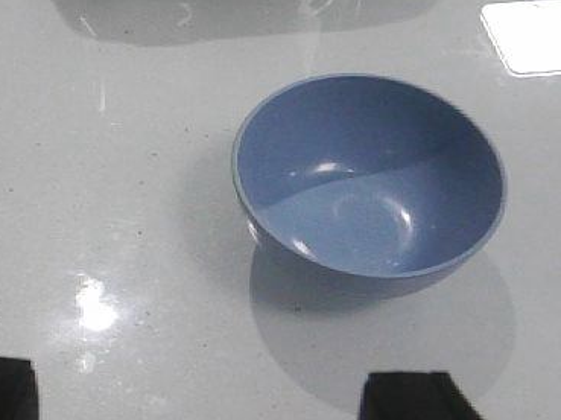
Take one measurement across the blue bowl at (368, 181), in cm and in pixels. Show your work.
Real span: about 13.3 cm
Edges: (242, 127), (492, 232)
Span in the image = sqrt((492 - 242)^2 + (232 - 127)^2) = 271 px
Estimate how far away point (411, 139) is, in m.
0.42
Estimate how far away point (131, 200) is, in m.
0.43
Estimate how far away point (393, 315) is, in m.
0.38
